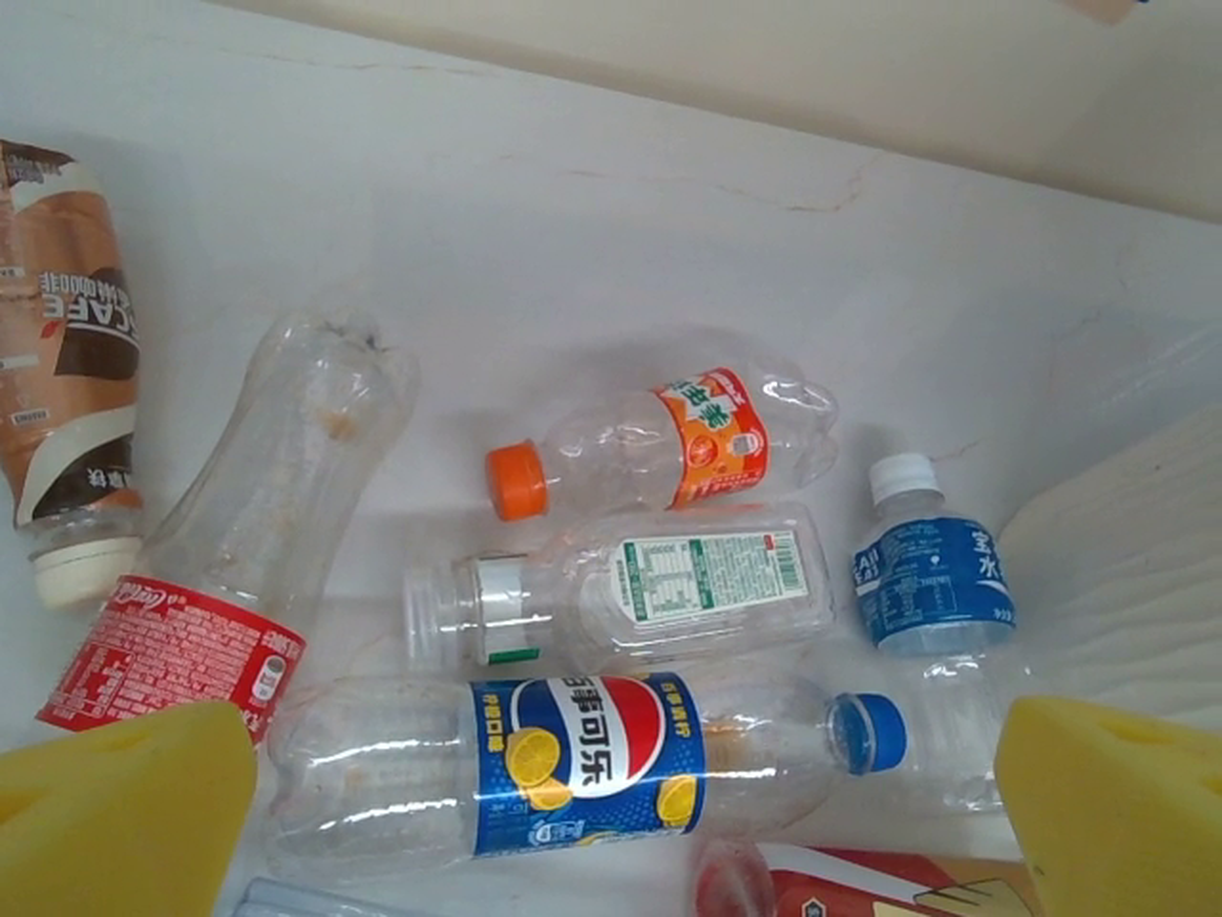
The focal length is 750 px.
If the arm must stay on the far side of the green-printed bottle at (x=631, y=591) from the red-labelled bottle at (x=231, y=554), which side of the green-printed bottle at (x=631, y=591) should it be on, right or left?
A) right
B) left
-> A
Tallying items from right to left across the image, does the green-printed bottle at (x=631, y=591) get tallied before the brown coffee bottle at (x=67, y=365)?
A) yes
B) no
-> A
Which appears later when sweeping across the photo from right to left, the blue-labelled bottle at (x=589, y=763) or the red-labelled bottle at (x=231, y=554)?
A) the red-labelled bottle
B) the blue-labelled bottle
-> A
